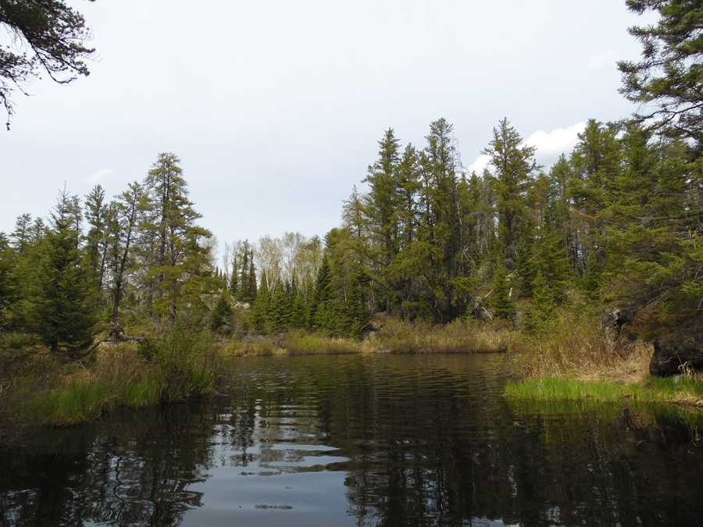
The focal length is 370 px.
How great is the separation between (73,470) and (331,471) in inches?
128

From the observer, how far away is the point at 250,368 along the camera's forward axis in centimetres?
2025

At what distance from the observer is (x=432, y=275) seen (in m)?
35.1

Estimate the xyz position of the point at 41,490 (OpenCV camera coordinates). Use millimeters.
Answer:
(-3358, 2465, 4051)

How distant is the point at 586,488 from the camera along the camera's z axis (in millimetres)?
3811

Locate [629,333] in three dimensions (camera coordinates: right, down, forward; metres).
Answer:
(7.94, 2.01, 10.69)

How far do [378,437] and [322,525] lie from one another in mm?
2919

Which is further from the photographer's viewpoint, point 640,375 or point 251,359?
point 251,359

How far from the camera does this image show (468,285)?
32.6m

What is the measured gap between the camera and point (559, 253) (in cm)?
3500

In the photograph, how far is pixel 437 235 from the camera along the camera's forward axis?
34.9m

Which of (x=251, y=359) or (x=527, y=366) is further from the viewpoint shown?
(x=251, y=359)

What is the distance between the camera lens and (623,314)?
10.4m

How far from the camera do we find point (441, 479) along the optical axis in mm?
4191

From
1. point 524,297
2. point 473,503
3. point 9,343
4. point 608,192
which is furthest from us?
point 524,297

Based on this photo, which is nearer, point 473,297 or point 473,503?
point 473,503

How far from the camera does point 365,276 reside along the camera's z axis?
37219 mm

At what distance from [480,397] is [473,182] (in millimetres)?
46536

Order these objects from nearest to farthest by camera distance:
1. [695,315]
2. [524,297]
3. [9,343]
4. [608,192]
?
[695,315] → [9,343] → [608,192] → [524,297]

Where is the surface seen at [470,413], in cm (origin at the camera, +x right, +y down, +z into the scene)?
(243, 305, 761)

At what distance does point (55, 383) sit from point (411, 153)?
34977 mm

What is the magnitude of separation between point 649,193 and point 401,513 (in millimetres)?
9967

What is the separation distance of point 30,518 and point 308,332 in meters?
40.1
